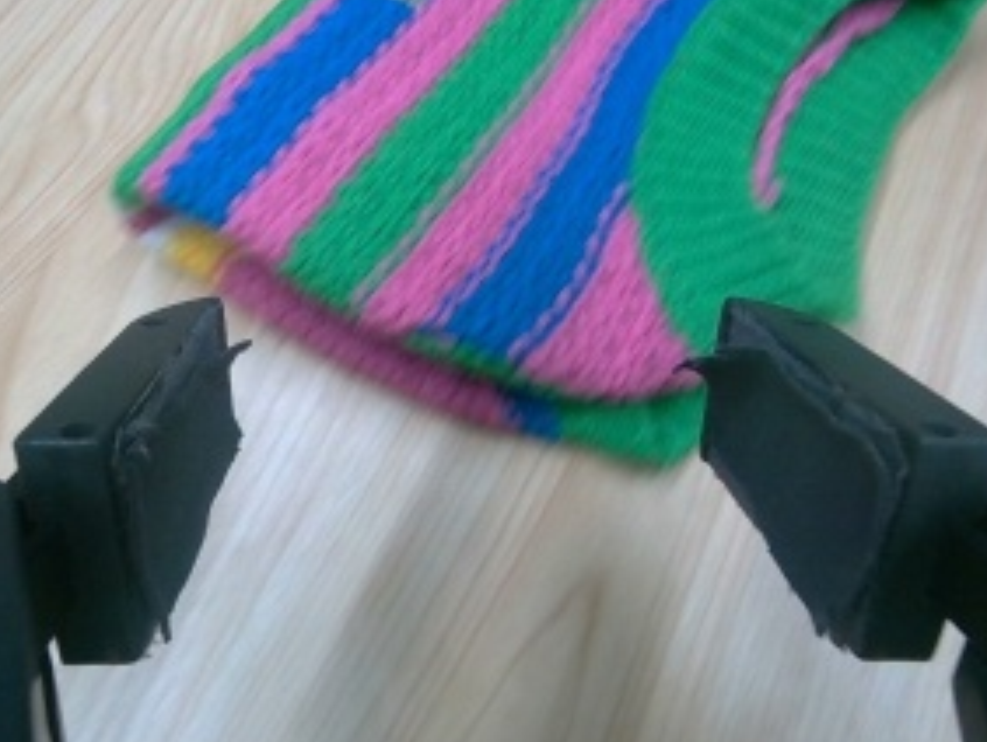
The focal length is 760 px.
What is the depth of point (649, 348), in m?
0.129
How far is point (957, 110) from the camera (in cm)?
15.9
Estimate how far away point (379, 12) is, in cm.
15.7
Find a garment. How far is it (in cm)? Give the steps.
Location: (516, 152)
Opposite edges: (117, 203), (869, 203)
Span in the image = 869 - 117 = 752 px
True span ~ 14.8 cm
Depth = focal length * true span / span in the image = 760 * 14.8 / 752 = 15.0 cm
